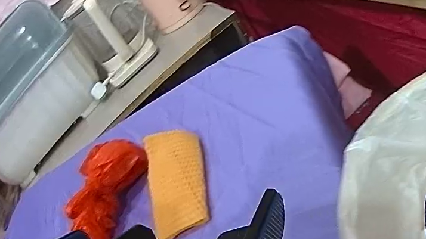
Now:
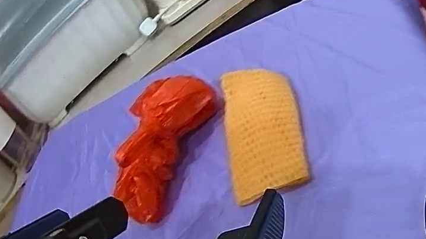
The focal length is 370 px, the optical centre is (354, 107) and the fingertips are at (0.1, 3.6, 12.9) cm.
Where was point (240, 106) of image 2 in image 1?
[158, 163]
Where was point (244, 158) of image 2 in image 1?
[161, 206]
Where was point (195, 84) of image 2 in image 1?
[125, 147]
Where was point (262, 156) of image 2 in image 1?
[173, 204]
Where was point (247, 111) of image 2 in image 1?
[163, 167]
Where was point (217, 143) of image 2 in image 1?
[146, 195]
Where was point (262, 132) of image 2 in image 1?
[173, 184]
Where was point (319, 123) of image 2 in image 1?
[218, 172]
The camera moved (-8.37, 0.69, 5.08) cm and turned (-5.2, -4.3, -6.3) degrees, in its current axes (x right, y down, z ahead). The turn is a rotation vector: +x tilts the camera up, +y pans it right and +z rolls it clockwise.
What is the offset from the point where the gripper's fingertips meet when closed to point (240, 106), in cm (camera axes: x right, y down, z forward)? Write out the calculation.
Same point in image 1: (158, 163)
Lens distortion: too large to triangulate
Estimated depth ≈ 31.9 cm
Right of the camera ≈ -10.2 cm
Down from the camera ≈ -0.1 cm
From the fingertips = (right, down, depth) - fingertips = (-10.2, -0.1, 31.9) - (0.1, 3.6, 12.9) = (-10.3, -3.7, 19.0) cm
Between the fingers? no
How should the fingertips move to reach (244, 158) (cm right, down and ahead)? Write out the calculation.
Same point in image 1: (161, 206)
Lens distortion: too large to triangulate
Estimated depth ≈ 29.0 cm
Right of the camera ≈ -8.9 cm
Down from the camera ≈ 4.1 cm
From the fingertips = (right, down, depth) - fingertips = (-8.9, 4.1, 29.0) - (0.1, 3.6, 12.9) = (-9.0, 0.5, 16.1) cm
Between the fingers? no
